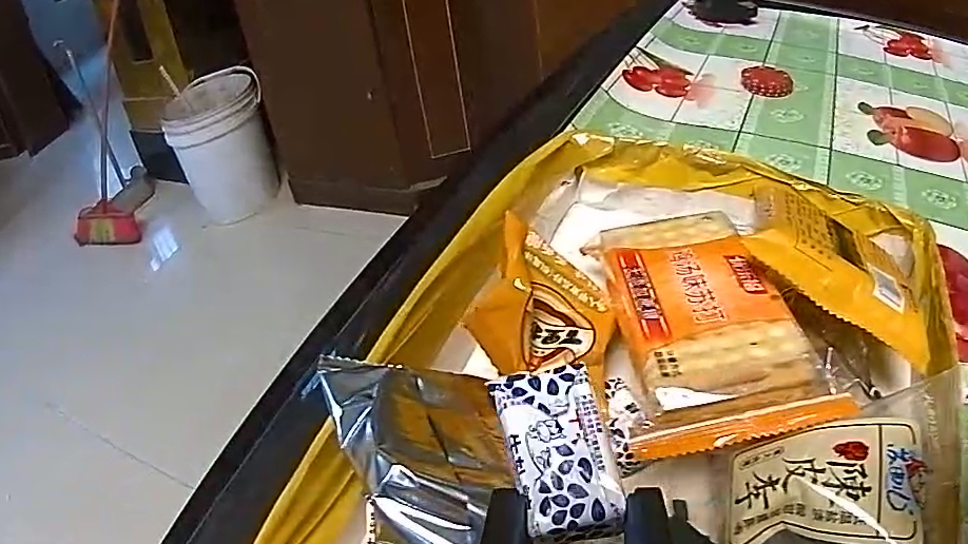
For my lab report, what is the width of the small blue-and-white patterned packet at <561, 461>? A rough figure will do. 2 centimeters, roughly.
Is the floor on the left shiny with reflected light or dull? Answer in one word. Shiny
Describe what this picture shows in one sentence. Several packaged snacks lie in an open yellow bag on a table with a fruit-patterned cover, with a bucket and a broom on the tiled floor beyond.
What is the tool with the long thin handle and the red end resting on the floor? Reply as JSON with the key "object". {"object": "broom"}
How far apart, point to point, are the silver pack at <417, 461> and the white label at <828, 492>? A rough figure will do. Estimated: 11 centimeters.
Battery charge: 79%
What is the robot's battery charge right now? The battery charge is 79%.
